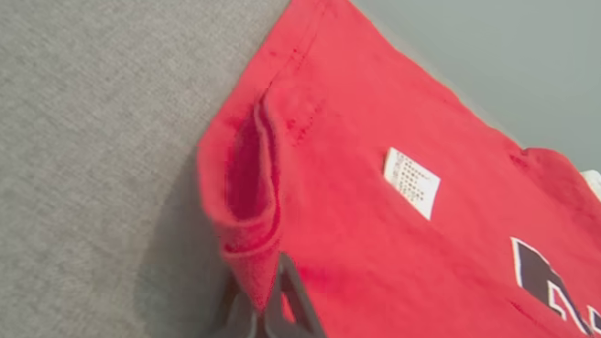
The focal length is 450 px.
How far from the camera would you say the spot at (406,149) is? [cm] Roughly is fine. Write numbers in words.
twenty centimetres
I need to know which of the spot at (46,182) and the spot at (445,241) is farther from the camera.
the spot at (445,241)
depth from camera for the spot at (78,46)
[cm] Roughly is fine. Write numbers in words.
thirteen centimetres
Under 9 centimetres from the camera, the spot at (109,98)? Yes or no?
no
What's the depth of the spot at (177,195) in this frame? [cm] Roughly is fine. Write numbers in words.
twelve centimetres
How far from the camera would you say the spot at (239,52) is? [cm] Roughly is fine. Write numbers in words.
eighteen centimetres
